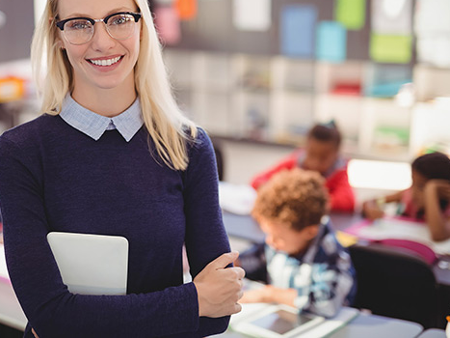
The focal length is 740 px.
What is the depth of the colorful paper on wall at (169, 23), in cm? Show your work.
Endpoints: (163, 7), (173, 45)
True span: about 40.1 cm
Span in the image = sqrt((173 - 163)^2 + (45 - 7)^2) = 39 px
Depth = focal length * true span / span in the image = 740 * 40.1 / 39 = 760.9 cm
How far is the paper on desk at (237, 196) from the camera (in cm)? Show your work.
Endpoints: (218, 198), (255, 198)
True span: about 17.9 cm
Span in the image = 255 - 218 = 37 px
Depth = focal length * true span / span in the image = 740 * 17.9 / 37 = 358.0 cm
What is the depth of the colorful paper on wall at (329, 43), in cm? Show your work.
Endpoints: (330, 20), (331, 61)
True span: about 36.3 cm
Span in the image = sqrt((331 - 330)^2 + (61 - 20)^2) = 41 px
Depth = focal length * true span / span in the image = 740 * 36.3 / 41 = 655.2 cm
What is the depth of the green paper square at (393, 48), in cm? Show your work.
Endpoints: (370, 48), (411, 48)
True span: about 35.2 cm
Span in the image = 411 - 370 = 41 px
Depth = focal length * true span / span in the image = 740 * 35.2 / 41 = 635.3 cm
